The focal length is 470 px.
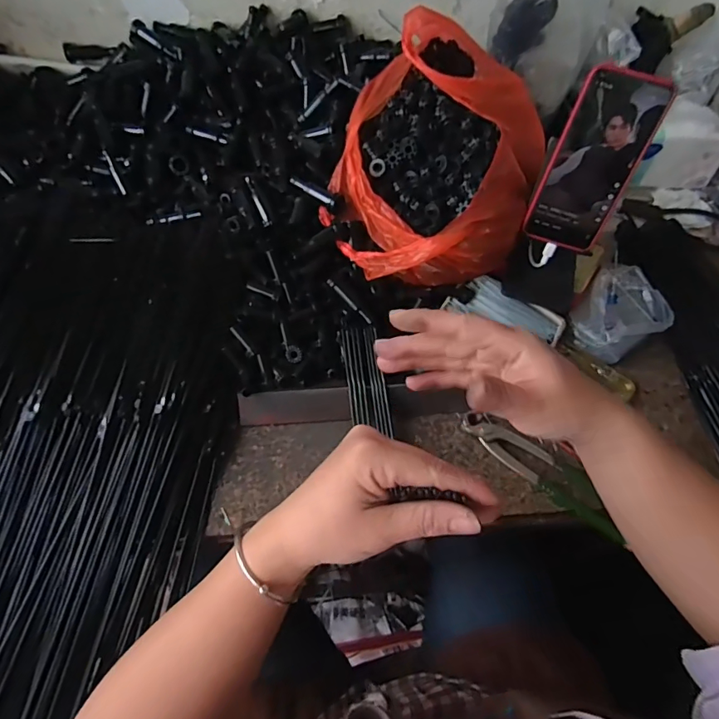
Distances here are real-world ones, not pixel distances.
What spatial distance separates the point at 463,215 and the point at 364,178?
0.118m

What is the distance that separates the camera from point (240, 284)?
1.697ft

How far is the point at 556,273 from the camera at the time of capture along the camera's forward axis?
1.790 feet

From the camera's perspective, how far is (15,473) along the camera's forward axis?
40.7 centimetres

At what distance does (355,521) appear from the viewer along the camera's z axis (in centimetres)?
25.0

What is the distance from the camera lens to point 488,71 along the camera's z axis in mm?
544

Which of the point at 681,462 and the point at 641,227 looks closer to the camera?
the point at 681,462

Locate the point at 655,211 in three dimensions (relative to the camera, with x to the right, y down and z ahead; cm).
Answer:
(41.7, -20.9, 66.7)

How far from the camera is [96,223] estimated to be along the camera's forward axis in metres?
0.521

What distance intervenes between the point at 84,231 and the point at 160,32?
34.9 cm

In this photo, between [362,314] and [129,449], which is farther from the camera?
[362,314]

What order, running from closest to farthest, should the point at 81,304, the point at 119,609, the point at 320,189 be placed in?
the point at 119,609 → the point at 81,304 → the point at 320,189

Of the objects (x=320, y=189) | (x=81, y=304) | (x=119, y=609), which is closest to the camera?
(x=119, y=609)

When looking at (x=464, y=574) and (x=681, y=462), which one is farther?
(x=464, y=574)

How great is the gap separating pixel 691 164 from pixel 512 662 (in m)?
0.669

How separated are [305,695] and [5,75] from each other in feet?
2.919

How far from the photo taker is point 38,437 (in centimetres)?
42.1

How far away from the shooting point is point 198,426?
46.5cm

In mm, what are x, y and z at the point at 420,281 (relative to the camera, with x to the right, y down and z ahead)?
(71, -90, 549)

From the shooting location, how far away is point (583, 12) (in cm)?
59.1

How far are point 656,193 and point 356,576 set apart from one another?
0.959 m

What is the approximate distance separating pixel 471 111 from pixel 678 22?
1.278 ft

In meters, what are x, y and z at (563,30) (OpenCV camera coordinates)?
(0.263, -0.424, 0.611)
